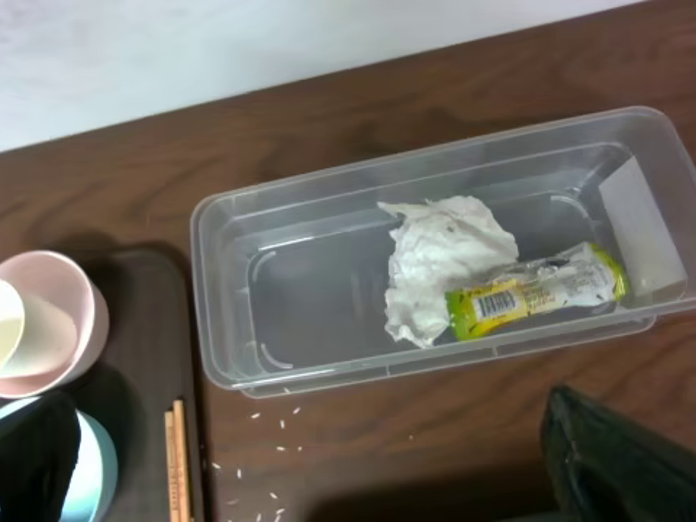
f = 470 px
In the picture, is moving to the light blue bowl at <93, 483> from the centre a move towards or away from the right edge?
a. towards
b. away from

b. away from

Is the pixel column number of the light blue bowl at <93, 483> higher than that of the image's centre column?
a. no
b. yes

a. no

